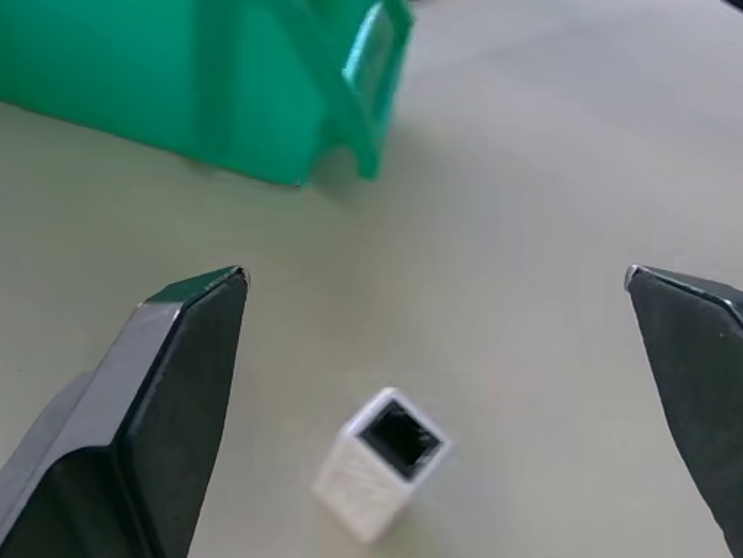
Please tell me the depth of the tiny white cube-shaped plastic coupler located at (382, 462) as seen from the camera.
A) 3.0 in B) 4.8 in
B
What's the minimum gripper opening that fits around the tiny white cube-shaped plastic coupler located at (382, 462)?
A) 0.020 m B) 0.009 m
A
